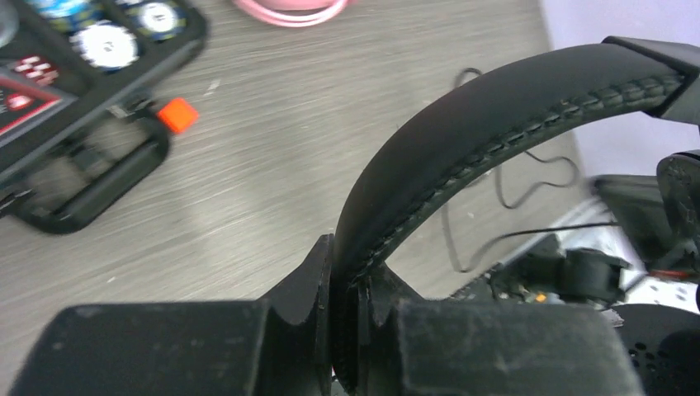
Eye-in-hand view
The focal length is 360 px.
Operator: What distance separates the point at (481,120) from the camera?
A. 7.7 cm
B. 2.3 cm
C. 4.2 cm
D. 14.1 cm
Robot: A
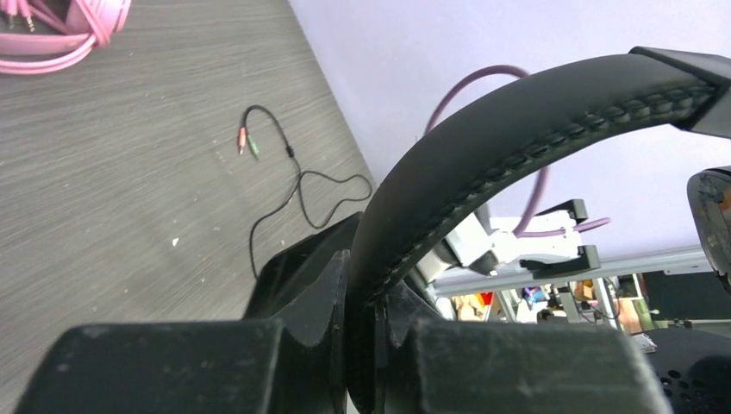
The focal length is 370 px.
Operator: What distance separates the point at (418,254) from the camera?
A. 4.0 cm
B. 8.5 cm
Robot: B
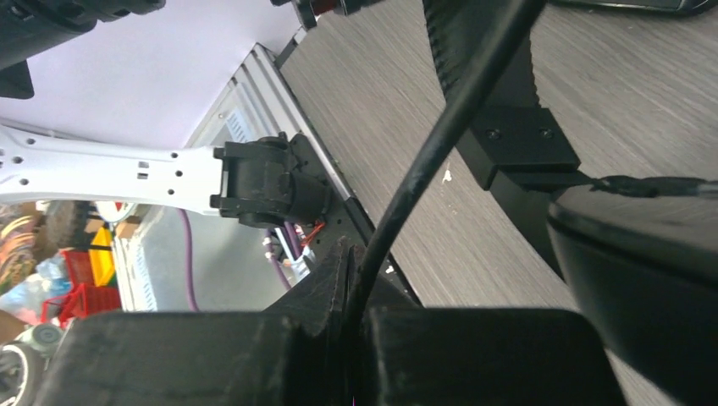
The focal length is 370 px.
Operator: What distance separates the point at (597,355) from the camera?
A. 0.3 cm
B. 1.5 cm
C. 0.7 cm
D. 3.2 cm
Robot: D
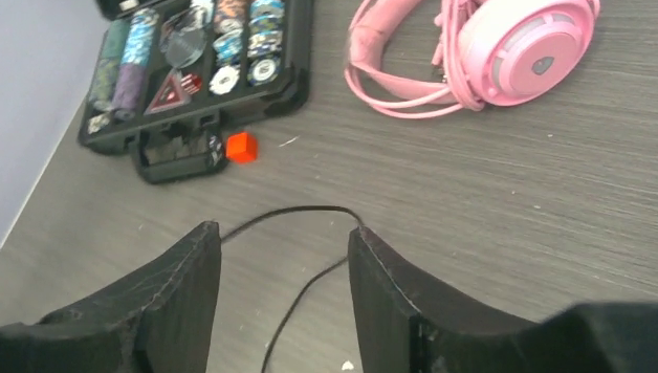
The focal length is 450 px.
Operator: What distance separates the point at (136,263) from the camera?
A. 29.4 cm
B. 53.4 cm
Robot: B
